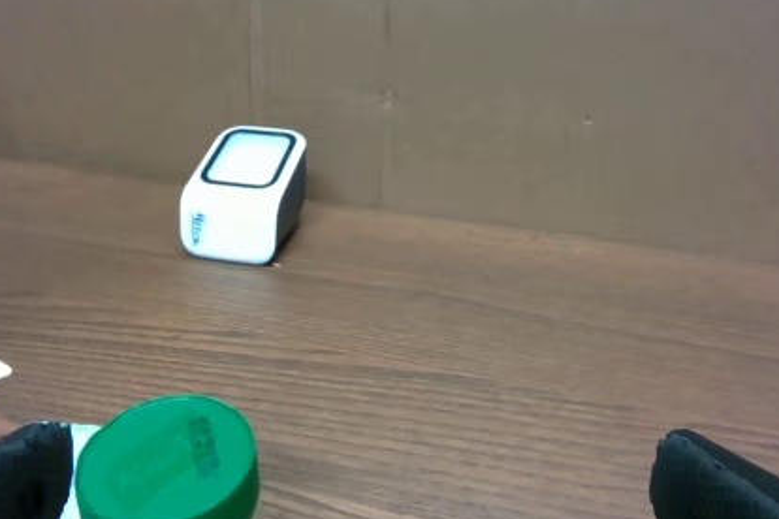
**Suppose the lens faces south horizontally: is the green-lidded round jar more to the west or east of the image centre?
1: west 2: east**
2

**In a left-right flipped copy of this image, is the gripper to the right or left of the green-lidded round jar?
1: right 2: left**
2

